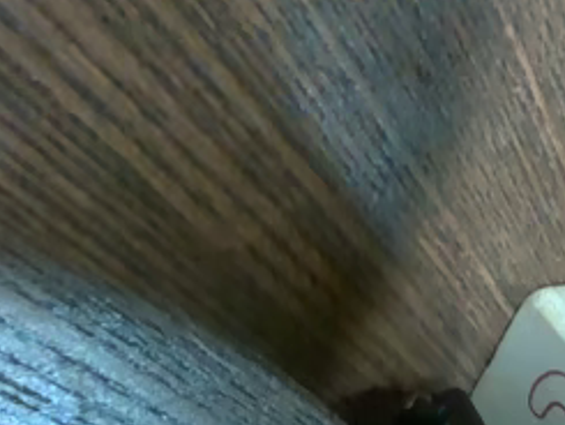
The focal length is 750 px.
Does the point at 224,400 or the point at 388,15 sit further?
the point at 224,400

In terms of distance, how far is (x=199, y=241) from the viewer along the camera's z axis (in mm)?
70

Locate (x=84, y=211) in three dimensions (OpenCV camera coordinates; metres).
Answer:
(-0.016, 0.000, 0.065)

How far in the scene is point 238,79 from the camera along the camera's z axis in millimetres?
62

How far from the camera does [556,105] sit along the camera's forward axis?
7.5 centimetres

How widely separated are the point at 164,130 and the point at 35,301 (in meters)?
0.02

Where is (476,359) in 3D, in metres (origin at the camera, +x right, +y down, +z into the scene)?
(0.025, 0.019, 0.097)

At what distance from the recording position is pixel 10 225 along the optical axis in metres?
0.06

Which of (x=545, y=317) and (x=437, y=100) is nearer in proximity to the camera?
(x=437, y=100)

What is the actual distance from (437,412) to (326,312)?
0.057ft

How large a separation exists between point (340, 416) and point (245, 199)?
0.122 ft

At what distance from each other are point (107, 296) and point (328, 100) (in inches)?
1.03

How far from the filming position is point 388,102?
6.8cm

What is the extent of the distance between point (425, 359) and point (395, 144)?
0.111ft

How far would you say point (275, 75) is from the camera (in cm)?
6.3

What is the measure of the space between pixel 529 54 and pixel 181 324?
0.140 ft

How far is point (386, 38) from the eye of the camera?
6.4 centimetres

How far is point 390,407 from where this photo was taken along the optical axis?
85mm

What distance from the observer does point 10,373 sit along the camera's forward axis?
72 millimetres

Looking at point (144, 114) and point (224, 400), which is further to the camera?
point (224, 400)

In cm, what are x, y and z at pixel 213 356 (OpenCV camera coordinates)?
(-0.7, 1.5, 8.0)
